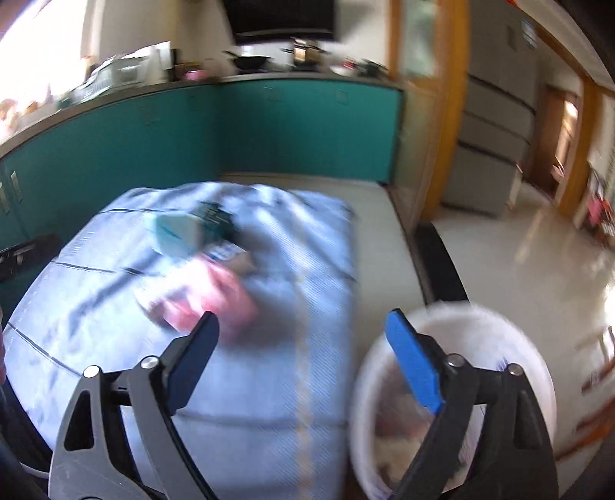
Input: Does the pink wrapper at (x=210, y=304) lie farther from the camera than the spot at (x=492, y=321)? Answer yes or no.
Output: No
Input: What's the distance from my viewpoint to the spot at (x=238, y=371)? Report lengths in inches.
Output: Depth: 7.1 in.
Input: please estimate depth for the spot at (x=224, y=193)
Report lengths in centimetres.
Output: The camera is 42.0 cm from the spot at (x=224, y=193).
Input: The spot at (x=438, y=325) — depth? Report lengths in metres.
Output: 0.245 m from the camera.
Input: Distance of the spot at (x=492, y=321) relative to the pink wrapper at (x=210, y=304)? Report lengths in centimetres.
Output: Estimated: 33.6 cm.
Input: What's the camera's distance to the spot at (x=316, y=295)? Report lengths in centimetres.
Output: I'd estimate 25.2 cm.
